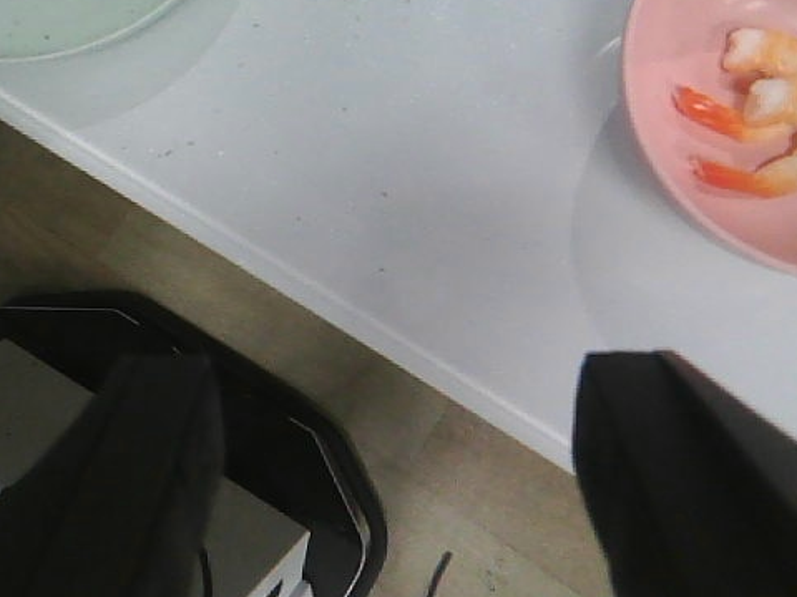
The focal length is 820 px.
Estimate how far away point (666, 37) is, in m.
0.301
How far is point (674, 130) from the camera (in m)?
0.307
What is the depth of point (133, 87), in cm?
32.4
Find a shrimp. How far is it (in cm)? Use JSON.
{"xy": [791, 101], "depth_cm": 29.2}
